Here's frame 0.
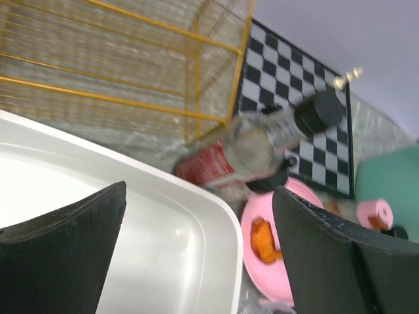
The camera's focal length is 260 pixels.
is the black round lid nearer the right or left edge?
right
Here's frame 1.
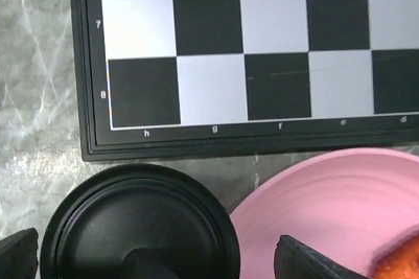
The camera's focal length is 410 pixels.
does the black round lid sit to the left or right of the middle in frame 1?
left
